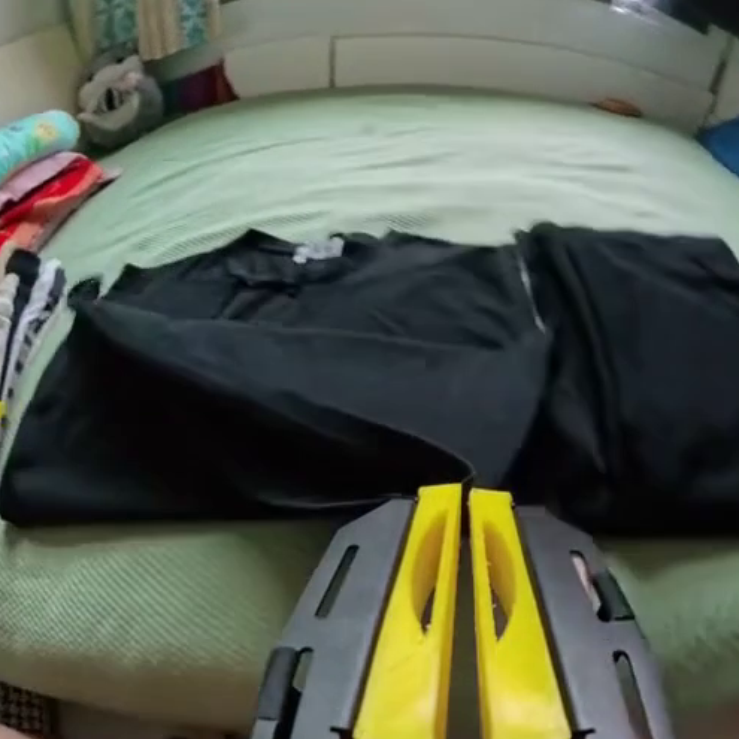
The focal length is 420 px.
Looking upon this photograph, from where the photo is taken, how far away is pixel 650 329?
300 mm

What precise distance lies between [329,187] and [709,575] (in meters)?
0.712

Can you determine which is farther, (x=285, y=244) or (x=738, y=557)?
(x=285, y=244)

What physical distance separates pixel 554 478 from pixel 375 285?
0.936 feet

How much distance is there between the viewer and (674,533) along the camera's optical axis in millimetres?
223

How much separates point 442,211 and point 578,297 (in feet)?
0.983

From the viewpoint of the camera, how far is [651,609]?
200 millimetres

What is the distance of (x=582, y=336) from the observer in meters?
0.312

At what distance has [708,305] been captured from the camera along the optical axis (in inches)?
13.12

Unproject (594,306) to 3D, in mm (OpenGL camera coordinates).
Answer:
(179, 61, -317)

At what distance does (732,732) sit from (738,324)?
2.581 ft

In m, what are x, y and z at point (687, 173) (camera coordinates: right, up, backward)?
(0.696, 0.536, -0.795)

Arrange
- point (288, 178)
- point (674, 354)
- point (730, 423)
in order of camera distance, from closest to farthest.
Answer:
1. point (730, 423)
2. point (674, 354)
3. point (288, 178)

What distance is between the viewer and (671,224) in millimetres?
571

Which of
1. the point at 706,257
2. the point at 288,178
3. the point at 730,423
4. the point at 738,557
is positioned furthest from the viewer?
the point at 288,178

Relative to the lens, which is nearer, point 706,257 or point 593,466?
point 593,466

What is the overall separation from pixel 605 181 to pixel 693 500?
0.695 m

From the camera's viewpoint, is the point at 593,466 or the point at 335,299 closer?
the point at 593,466

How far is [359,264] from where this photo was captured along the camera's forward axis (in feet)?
1.610

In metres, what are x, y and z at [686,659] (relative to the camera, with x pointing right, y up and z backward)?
(0.215, -0.189, -0.180)

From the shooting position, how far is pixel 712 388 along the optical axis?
0.861ft

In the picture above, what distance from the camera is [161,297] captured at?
0.510m

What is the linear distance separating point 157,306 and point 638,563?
55.7 cm
